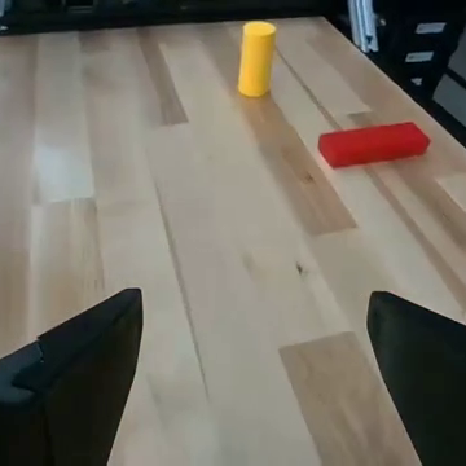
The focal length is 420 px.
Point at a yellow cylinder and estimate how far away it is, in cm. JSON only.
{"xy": [255, 58], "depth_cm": 38.0}
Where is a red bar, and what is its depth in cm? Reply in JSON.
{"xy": [374, 144], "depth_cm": 34.6}
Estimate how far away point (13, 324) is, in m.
0.233
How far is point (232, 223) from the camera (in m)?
0.294
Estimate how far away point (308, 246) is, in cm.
28.3
